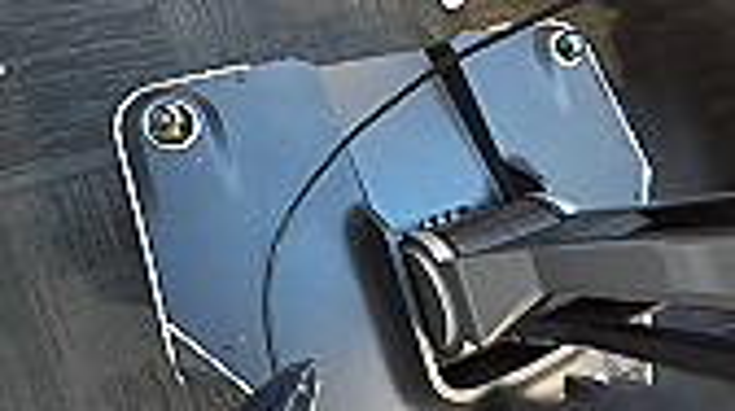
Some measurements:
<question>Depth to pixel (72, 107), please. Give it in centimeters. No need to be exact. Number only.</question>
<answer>63</answer>
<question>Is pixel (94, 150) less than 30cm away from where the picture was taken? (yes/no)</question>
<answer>No</answer>
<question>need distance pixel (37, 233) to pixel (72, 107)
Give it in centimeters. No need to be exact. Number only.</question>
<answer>21</answer>
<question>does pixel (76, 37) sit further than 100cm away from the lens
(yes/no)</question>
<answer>No</answer>
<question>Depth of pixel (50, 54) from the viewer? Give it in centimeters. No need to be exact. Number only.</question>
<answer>63</answer>
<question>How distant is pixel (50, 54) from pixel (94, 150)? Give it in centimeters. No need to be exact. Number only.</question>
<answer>17</answer>
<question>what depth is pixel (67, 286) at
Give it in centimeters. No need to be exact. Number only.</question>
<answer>61</answer>
